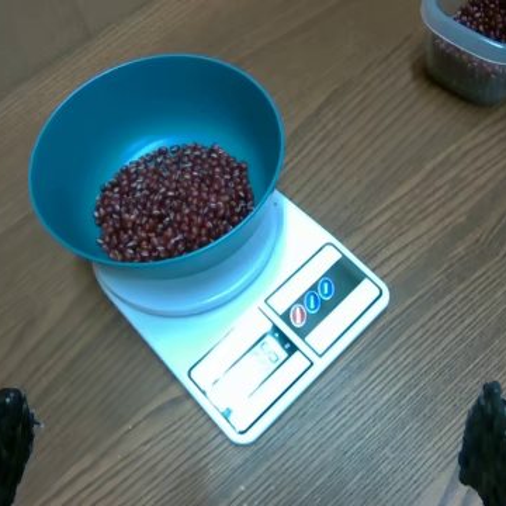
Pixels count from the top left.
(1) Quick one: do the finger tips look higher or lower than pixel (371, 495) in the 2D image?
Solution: The finger tips are higher in the 2D image.
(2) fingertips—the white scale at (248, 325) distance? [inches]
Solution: That's about 8.9 in.
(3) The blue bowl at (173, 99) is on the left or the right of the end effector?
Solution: Should be left.
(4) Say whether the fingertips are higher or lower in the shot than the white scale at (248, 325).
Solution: In the shot, the fingertips appear lower than the white scale at (248, 325).
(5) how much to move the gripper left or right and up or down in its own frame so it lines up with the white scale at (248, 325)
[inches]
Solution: Shift 0.2 in left and 4.5 in down.
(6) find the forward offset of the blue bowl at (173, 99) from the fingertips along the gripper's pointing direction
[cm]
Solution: That'd be 30.0 cm.
